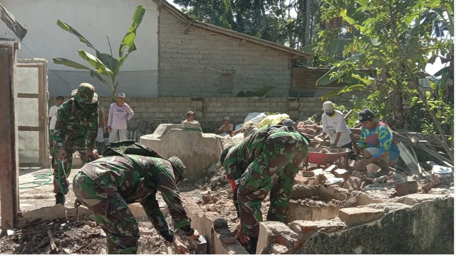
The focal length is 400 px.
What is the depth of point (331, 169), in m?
6.088
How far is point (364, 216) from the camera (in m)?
3.297
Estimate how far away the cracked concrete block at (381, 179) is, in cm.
564.5
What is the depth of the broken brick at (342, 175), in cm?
574.6
